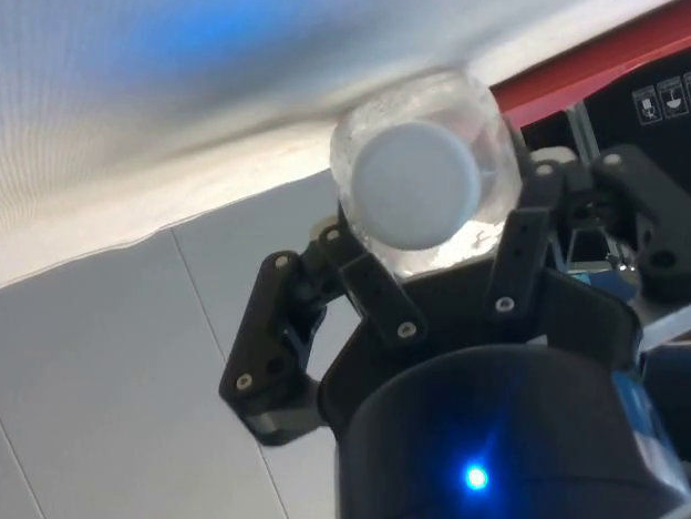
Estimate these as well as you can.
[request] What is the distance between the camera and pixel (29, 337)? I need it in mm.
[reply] 1082mm
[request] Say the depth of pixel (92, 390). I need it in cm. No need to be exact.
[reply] 112cm
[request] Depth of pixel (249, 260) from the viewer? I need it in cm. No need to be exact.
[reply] 125cm
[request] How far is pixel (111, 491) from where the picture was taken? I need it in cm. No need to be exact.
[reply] 113cm
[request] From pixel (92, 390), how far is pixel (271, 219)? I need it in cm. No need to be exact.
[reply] 43cm
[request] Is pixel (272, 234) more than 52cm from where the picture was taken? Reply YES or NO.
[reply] YES
